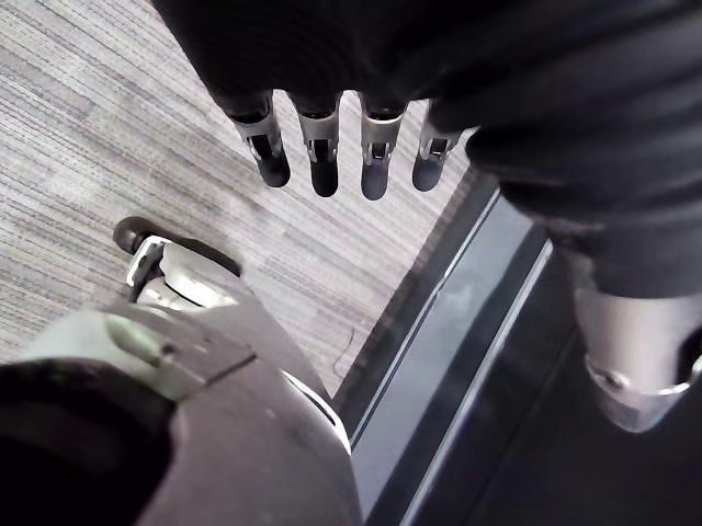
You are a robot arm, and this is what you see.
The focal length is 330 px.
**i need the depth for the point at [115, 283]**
495mm

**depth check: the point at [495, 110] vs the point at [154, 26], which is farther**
the point at [154, 26]

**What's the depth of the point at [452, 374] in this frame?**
576mm

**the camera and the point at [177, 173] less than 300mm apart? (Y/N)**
N

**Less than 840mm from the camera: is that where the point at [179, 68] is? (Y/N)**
Y

